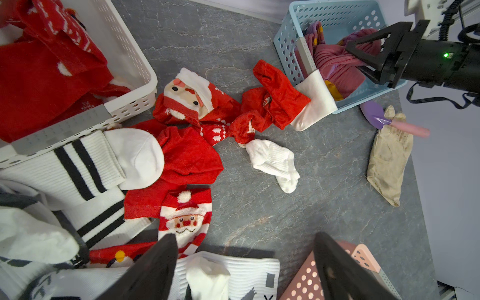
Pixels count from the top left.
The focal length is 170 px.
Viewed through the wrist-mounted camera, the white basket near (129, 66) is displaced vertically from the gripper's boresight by 3 inches up.
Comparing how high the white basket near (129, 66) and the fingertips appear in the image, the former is higher.
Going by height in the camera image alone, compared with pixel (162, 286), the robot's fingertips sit higher.
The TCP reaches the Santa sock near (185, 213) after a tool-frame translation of 3 inches left, 4 inches down and 5 inches forward.
